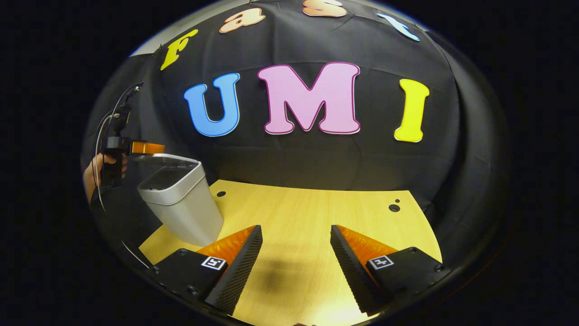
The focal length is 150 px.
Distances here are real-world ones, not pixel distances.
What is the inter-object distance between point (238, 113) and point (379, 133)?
58.0 centimetres

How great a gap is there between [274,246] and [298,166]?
380 millimetres

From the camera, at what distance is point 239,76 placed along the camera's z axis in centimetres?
45.4

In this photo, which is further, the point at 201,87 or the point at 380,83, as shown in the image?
the point at 201,87

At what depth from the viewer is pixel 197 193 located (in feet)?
1.22

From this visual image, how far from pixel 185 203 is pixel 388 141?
74.6 centimetres

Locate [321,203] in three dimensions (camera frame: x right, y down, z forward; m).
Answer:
(0.129, 0.179, 0.594)

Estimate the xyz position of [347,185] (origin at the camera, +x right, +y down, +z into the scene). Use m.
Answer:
(0.265, 0.101, 0.639)

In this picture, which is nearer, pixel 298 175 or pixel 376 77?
pixel 376 77

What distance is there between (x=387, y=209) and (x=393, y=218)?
57 millimetres

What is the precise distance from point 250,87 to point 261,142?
270mm

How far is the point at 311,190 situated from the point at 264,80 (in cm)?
58.8

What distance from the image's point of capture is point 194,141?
661 mm

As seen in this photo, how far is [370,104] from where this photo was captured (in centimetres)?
42.5

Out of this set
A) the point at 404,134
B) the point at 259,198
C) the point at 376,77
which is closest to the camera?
the point at 376,77

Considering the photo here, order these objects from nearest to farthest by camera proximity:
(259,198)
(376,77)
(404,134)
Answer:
(376,77), (404,134), (259,198)

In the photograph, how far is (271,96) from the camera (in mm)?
478

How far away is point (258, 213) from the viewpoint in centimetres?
55.2

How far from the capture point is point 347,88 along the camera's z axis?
0.41 m

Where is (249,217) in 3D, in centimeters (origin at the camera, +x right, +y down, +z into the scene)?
(-17.0, 23.1, 53.5)

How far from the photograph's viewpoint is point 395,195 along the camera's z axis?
576 mm

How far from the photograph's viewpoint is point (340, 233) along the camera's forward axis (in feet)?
0.40

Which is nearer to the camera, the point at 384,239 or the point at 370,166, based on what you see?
the point at 384,239
